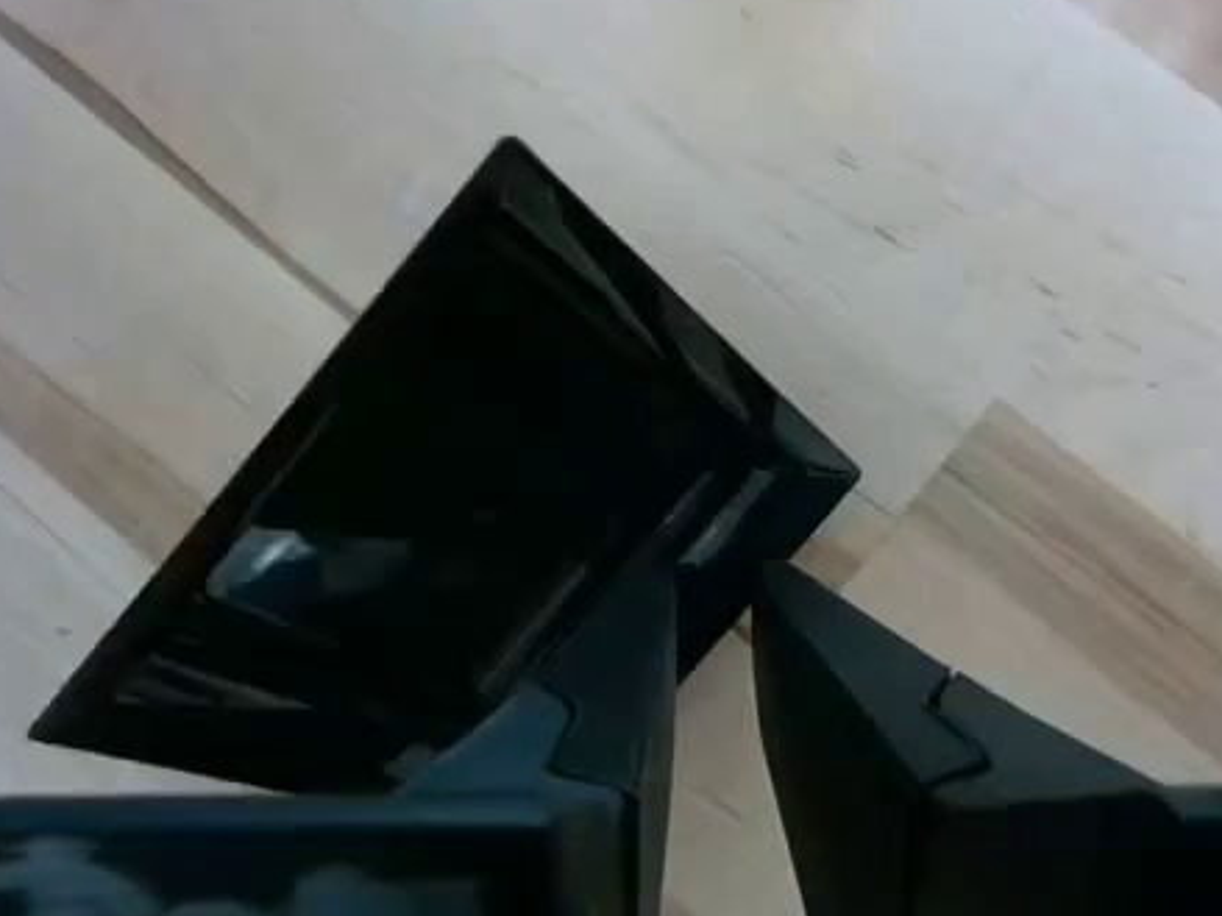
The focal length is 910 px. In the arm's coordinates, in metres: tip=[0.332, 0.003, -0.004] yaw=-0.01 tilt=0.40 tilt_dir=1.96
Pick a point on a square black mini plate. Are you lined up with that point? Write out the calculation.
Square black mini plate: at (530, 441)
Spot straight below the gripper: (733, 607)
Gap right in the image ~ -0.022 m
Gap up in the image ~ 0.020 m
Image right, in the arm's axes = (cos(yaw), sin(yaw)) = (cos(-0.01), sin(-0.01)) = (1.000, -0.010)
Image up, in the arm's axes = (-sin(yaw), cos(yaw)) = (0.010, 1.000)
Move = gap right * image right + gap up * image up = -0.022 * (1.000, -0.010) + 0.020 * (0.010, 1.000) = (-0.022, 0.020) m
Target = tip + move = (0.332, 0.003) + (-0.022, 0.020) = (0.310, 0.023) m
Length of the move = sqrt((-0.022)**2 + 0.020**2) = 0.030 m
Lined up (within 0.02 m)? 0.030 >= 0.02, so no
